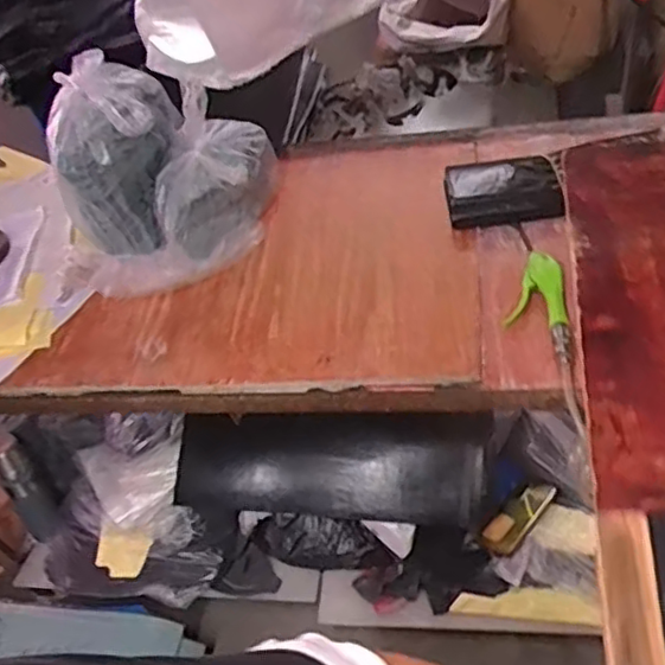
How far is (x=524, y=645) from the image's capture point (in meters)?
1.272

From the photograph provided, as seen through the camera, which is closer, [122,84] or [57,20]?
[122,84]

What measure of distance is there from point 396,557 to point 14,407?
67.9cm

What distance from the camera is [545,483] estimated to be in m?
1.314

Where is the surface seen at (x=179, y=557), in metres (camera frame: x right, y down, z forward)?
(-0.276, 0.406, 1.350)

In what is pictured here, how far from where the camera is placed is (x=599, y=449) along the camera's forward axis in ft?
1.856

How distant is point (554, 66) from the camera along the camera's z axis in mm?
2172

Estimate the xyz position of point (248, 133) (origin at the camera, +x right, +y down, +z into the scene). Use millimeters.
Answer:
(-120, -285, 1074)

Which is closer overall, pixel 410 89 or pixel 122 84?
pixel 122 84

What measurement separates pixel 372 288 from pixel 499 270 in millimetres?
169

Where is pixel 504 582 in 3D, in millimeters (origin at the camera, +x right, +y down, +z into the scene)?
(285, 415, 1240)

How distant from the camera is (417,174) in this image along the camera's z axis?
1.122m

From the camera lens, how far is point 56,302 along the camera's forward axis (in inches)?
42.68

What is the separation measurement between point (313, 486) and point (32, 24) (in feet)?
5.496

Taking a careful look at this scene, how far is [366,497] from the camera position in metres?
1.338

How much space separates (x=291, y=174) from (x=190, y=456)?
1.760 feet

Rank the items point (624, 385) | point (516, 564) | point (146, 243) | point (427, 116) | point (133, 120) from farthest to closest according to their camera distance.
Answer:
point (427, 116)
point (516, 564)
point (146, 243)
point (133, 120)
point (624, 385)

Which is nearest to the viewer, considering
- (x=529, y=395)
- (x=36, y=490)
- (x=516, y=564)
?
(x=529, y=395)

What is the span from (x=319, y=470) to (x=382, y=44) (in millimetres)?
1352

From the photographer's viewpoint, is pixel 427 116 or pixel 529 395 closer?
pixel 529 395

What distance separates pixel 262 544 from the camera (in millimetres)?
1359

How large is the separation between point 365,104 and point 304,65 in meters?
0.200

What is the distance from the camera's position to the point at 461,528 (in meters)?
1.293
